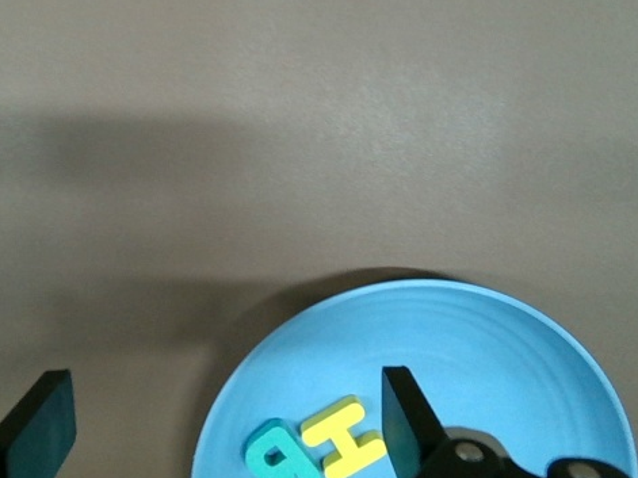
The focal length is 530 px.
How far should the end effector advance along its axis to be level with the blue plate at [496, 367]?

Roughly 3 in.

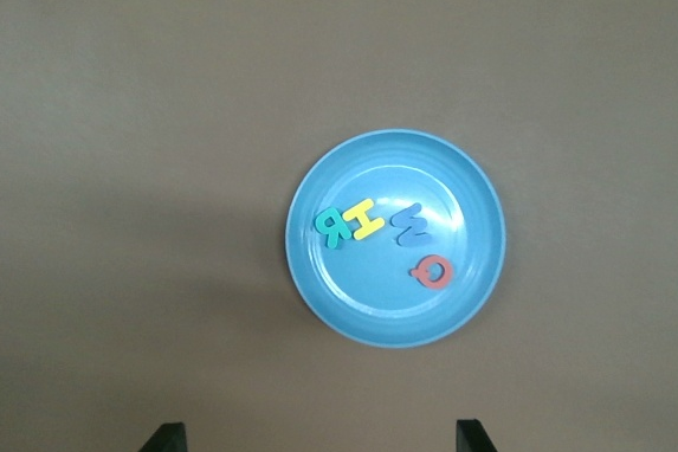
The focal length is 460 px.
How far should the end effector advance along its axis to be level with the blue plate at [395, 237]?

Roughly 11 in.

